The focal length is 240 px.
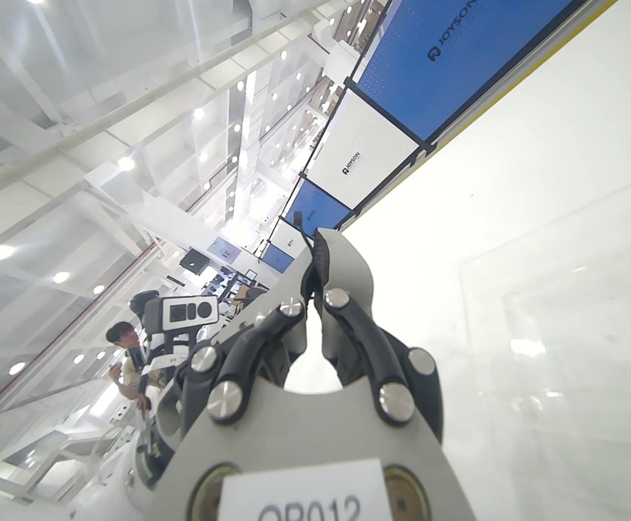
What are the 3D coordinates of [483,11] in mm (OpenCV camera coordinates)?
(1043, -1513, 1409)

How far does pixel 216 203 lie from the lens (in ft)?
23.755

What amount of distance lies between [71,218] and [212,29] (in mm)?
5181

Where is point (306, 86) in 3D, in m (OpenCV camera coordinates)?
(-0.394, -5.251, 7.144)

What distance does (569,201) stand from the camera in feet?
0.583

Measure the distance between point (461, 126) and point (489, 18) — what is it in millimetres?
628

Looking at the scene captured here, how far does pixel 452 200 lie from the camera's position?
0.316 meters

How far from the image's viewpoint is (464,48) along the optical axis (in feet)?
5.126

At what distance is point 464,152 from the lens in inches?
13.98

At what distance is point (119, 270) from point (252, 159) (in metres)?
5.146

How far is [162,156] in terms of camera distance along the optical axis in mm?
5295

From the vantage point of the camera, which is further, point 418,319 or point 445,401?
point 418,319

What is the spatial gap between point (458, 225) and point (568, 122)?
133 millimetres

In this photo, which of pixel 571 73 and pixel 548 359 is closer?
pixel 548 359

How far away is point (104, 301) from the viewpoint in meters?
5.851

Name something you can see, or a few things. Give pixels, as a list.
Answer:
- printed sticker (301, 493)
- zip tie (301, 225)

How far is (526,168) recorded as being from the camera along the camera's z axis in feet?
0.774

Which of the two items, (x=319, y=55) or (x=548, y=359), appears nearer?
(x=548, y=359)
